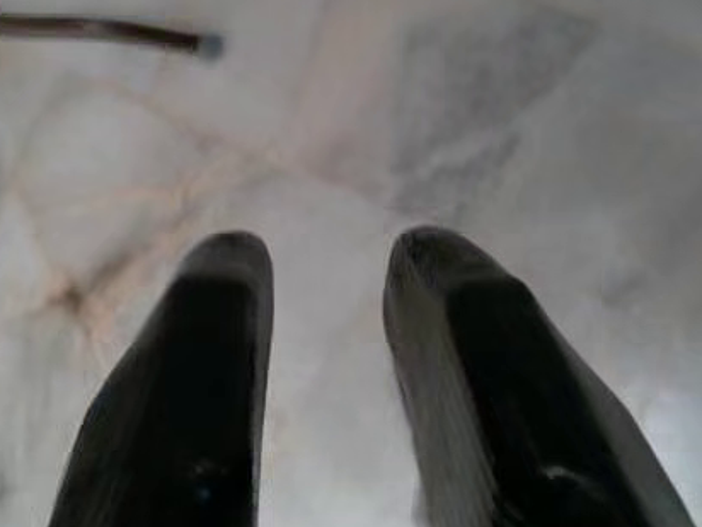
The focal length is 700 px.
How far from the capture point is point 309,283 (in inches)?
27.88

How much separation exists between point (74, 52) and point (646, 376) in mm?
692

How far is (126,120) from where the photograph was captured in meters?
0.75

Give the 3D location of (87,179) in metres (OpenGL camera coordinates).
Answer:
(-0.297, 0.094, -0.750)

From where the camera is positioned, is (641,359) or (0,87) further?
(0,87)

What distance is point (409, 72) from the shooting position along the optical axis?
70.8 cm

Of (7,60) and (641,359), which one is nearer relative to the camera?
(641,359)

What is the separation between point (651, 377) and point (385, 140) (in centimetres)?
33.1

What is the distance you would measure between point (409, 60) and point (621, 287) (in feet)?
0.99

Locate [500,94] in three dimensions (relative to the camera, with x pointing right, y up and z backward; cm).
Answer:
(14.7, 16.9, -69.4)

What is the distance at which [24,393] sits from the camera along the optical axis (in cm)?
74.9

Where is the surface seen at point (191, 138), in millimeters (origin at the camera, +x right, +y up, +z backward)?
(-175, 136, -736)

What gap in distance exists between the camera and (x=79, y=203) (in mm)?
749

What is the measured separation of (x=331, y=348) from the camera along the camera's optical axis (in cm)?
70.5

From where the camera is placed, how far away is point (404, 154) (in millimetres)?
701

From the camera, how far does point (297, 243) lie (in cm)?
71.0

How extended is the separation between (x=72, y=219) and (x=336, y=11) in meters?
0.37

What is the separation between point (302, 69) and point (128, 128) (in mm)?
207

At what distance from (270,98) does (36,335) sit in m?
0.37

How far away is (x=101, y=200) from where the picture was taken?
74.6 cm
